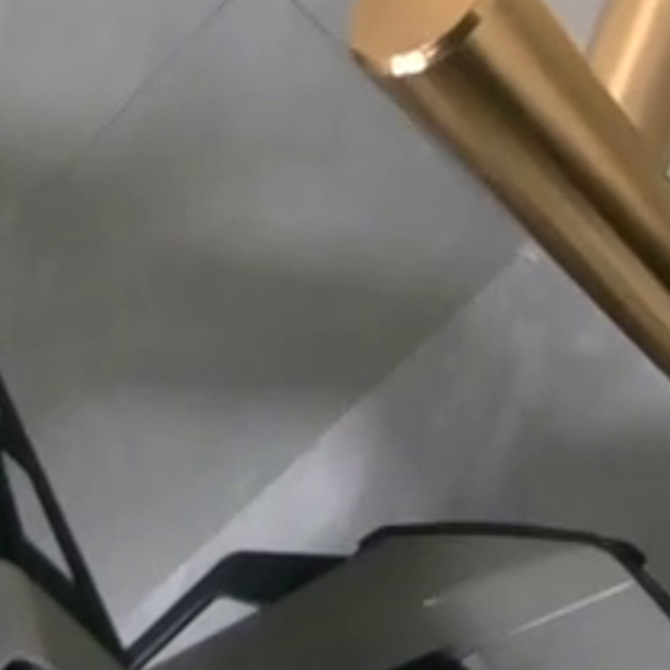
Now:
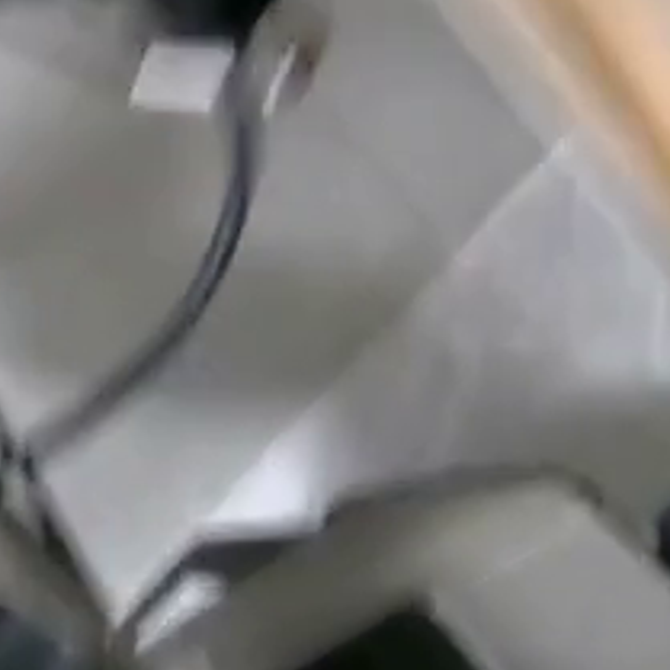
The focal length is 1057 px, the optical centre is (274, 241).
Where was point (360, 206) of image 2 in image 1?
[428, 204]
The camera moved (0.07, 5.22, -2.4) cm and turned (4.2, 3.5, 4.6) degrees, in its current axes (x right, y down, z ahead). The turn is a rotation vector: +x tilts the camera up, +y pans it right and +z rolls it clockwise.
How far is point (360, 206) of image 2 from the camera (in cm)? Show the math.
In image 1: (428, 204)
Lens distortion: small
Without the rotation = (428, 204) rotated by (-4.2, -3.5, -4.6) degrees = (362, 272)
Disparity in y = 272 − 206 = 66 px
Pixels from centre = 272 − 241 = 31 px
Depth = (focal length × move down − pixels from centre × move ahead) ÷ disparity = (1057 × 5.22 − 31 × (-2.4)) ÷ 66 = (5517.54 − (-74.4)) ÷ 66 = 5591.94 ÷ 66 = 84.7 cm
